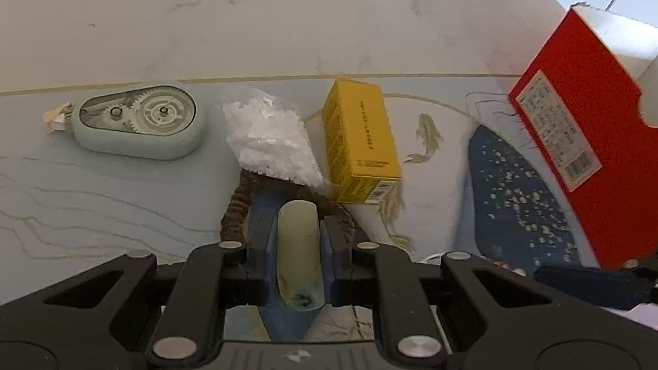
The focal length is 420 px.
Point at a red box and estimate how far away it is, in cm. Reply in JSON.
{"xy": [619, 138], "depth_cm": 23.8}
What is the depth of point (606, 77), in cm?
24.5
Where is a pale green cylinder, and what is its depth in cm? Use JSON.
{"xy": [300, 249], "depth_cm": 13.9}
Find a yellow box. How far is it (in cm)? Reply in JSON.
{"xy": [360, 142], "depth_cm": 23.1}
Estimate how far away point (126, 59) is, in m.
0.272
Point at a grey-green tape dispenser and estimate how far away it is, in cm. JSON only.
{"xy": [141, 119], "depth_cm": 22.6}
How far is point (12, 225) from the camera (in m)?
0.181
